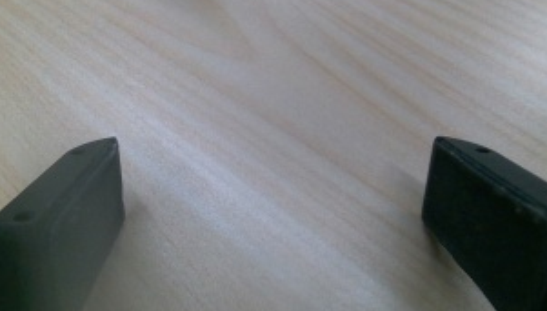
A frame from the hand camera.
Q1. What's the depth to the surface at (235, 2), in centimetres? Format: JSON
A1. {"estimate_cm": 13.9}

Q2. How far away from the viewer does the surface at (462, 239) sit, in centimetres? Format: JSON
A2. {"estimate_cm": 8.3}

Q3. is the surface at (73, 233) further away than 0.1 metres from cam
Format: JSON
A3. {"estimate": false}

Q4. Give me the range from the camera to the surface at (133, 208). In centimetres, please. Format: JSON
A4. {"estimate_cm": 10.4}

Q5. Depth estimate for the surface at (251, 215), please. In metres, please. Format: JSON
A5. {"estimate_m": 0.107}

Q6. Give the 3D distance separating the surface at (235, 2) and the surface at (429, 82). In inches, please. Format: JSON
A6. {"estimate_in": 2.8}

